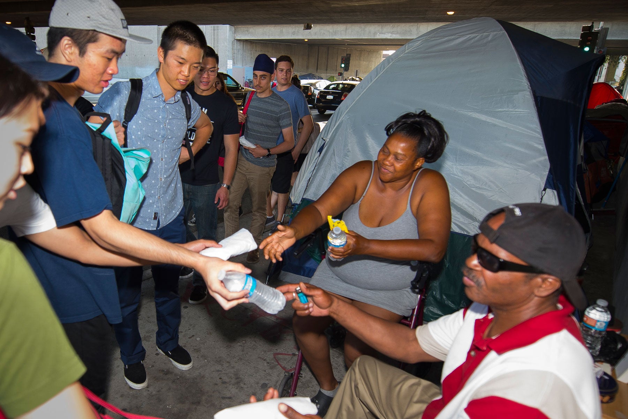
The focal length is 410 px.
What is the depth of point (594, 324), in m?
1.906
